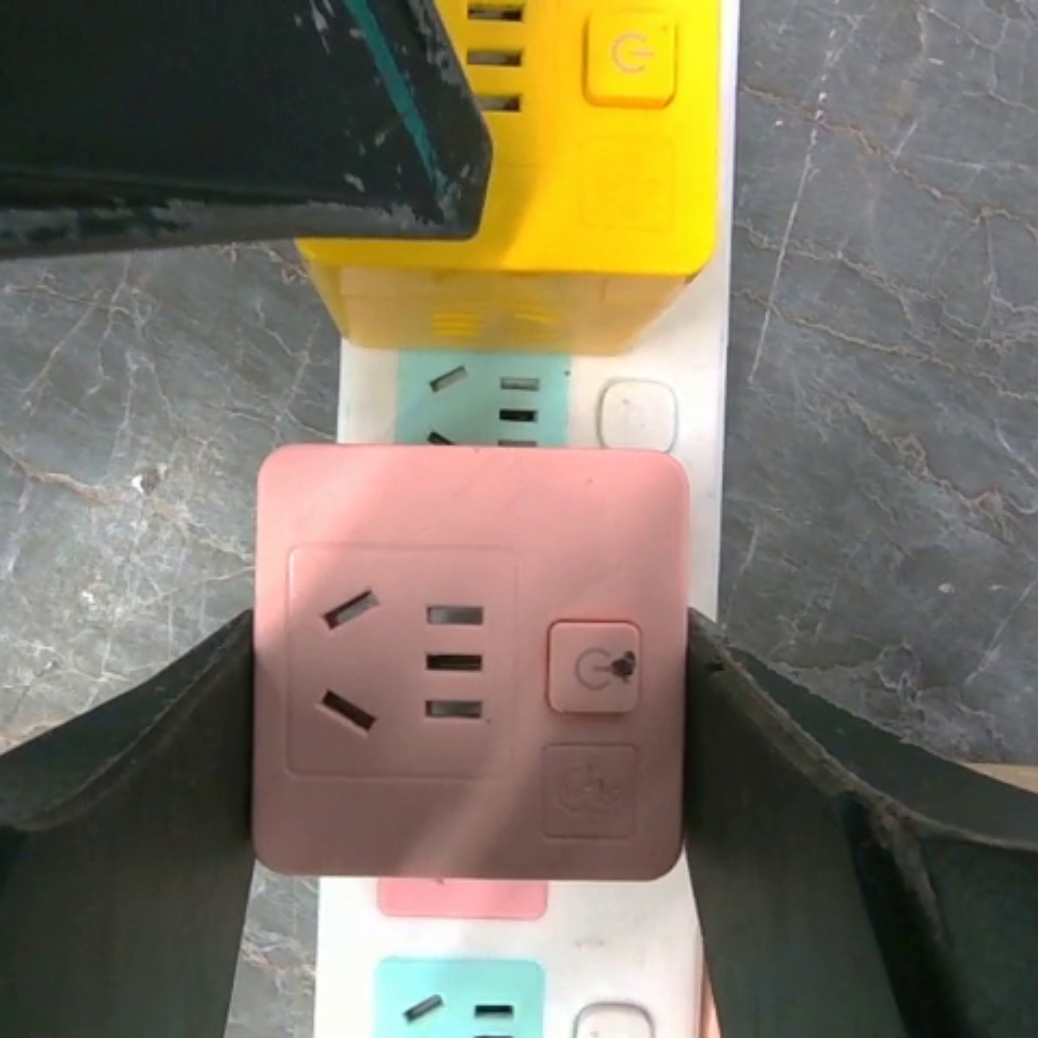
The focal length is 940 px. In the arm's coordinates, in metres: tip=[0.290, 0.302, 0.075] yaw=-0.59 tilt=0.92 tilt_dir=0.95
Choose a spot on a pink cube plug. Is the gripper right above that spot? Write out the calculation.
Pink cube plug: pixel (472, 628)
Spot straight below the gripper: (469, 627)
Error right in the picture ≈ 0.000 m
Error up in the picture ≈ 0.001 m
Picture right, in the arm's axes = (cos(yaw), sin(yaw)) = (cos(-0.59), sin(-0.59)) = (0.831, -0.556)
Picture up, in the arm's axes = (-sin(yaw), cos(yaw)) = (0.556, 0.831)
Move = error right * picture right + error up * picture up = 0.000 * (0.831, -0.556) + 0.001 * (0.556, 0.831) = (0.001, 0.001) m
Goal = tip + move = (0.290, 0.302) + (0.001, 0.001) = (0.291, 0.303) m
Distance to move = sqrt(0.001^2 + 0.001^2) = 0.001 m
Lined up (within 0.02 m)? 0.001 < 0.02, so yes
